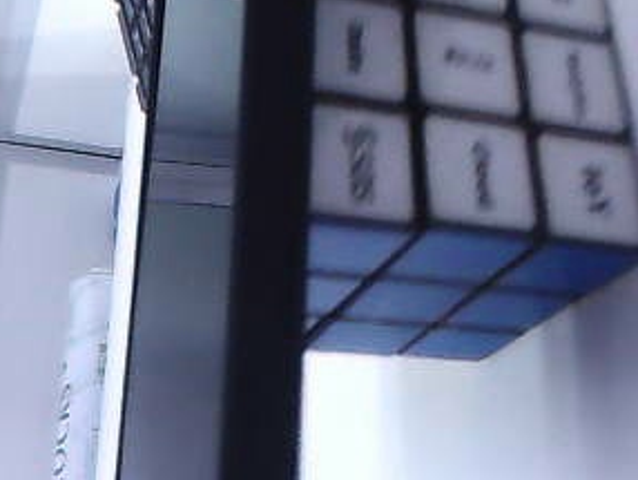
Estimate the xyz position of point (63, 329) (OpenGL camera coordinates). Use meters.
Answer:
(-0.217, -0.075, -0.875)

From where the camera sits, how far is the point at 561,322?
18.1 centimetres

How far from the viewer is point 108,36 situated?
718 mm

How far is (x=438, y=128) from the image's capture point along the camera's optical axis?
0.154 meters

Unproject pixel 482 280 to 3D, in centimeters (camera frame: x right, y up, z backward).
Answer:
(2.7, -0.7, -16.6)

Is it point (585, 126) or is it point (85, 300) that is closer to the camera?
point (585, 126)

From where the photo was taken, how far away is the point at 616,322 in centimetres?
16.5

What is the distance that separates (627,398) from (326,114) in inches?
2.58

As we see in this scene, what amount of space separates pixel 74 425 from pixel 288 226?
0.676 m

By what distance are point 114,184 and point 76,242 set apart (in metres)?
0.065

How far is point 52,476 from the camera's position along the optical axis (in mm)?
834

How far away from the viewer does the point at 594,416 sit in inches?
6.68

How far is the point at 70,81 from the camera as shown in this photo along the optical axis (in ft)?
2.586

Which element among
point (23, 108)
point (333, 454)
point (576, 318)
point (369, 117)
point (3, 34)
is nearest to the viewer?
point (369, 117)

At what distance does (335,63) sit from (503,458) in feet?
0.288

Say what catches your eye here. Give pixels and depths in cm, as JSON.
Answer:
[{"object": "phone", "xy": [248, 186], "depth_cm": 11.3}]

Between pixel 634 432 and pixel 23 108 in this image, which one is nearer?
pixel 634 432

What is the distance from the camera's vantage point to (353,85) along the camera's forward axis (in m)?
0.151
